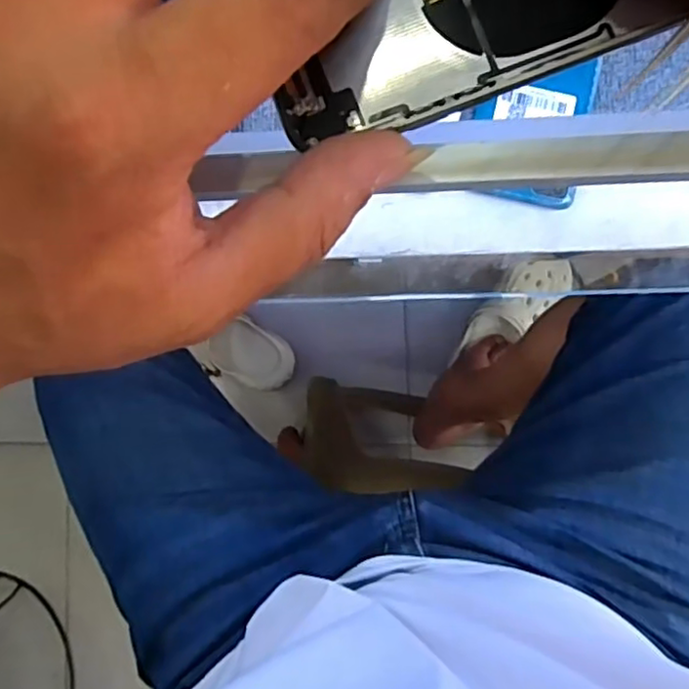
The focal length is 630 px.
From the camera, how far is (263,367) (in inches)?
41.67

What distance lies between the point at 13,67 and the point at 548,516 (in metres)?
0.53

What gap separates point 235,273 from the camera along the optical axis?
13.7 centimetres

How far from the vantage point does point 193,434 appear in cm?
58.2

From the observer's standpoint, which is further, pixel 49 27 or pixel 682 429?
pixel 682 429

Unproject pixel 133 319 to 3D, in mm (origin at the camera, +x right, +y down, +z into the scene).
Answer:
(-45, -6, 129)

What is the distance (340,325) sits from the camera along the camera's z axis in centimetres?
107.1

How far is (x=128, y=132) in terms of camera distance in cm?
9.6

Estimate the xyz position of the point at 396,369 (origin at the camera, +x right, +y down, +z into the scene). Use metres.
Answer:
(0.081, 0.031, 1.075)

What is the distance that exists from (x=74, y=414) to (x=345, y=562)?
0.909 ft

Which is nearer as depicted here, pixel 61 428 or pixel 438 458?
pixel 61 428

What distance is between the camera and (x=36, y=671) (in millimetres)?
1131

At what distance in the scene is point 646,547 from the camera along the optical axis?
20.37 inches

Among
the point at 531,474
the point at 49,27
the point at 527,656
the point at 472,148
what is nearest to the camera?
the point at 49,27

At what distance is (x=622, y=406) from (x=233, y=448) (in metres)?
0.34

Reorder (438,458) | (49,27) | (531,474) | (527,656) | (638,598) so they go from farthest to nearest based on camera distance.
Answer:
(438,458)
(531,474)
(638,598)
(527,656)
(49,27)

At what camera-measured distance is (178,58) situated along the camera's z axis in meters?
0.10

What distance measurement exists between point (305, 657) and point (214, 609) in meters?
0.20

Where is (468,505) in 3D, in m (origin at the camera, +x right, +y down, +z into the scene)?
(0.101, 0.128, 0.570)

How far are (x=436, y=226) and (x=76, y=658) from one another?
3.447 feet

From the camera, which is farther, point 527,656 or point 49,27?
point 527,656

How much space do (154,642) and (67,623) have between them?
0.69 metres

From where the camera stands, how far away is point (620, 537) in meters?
0.52
